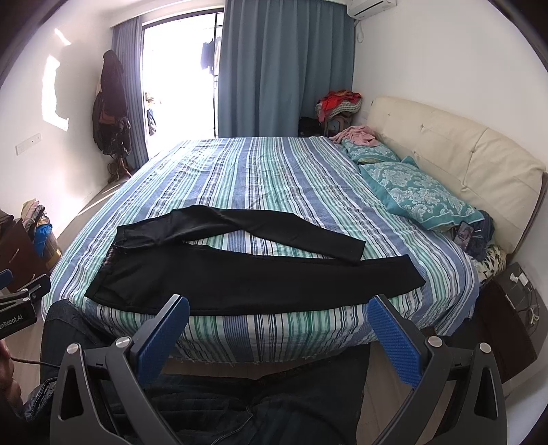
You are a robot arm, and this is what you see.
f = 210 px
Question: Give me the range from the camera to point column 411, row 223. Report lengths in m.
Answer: 0.799 meters.

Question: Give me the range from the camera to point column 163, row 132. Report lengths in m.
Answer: 3.008 meters.

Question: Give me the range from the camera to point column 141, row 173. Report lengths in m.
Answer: 1.184 meters.

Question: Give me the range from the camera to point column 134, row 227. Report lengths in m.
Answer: 0.700 meters.

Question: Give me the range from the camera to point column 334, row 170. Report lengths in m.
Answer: 1.236 meters.

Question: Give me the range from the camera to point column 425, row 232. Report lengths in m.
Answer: 0.746 meters.

